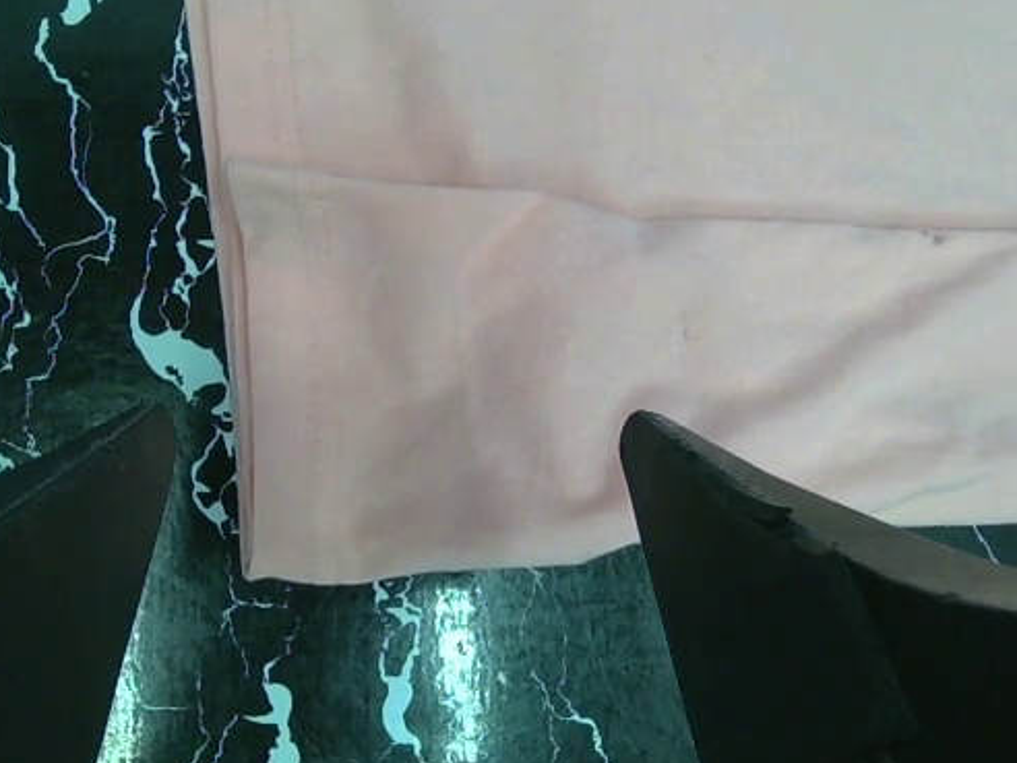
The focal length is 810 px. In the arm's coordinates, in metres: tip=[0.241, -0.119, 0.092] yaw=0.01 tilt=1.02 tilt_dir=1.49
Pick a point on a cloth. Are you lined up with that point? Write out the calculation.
Cloth: at (600, 125)
Going straight down, the gripper lands at: (358, 442)
Error right in the picture ≈ 0.073 m
Error up in the picture ≈ 0.099 m
Picture right, in the arm's axes = (cos(yaw), sin(yaw)) = (cos(0.01), sin(0.01)) = (1.000, 0.010)
Picture up, in the arm's axes = (-sin(yaw), cos(yaw)) = (-0.010, 1.000)
Move = error right × picture right + error up × picture up = 0.073 × (1.000, 0.010) + 0.099 × (-0.010, 1.000) = (0.072, 0.100) m
New position = tip + move = (0.241, -0.119) + (0.072, 0.100) = (0.313, -0.019) m
Distance to move = √(0.072² + 0.100²) = 0.123 m
Lined up (within 0.02 m)? 0.123 ≥ 0.02, so no
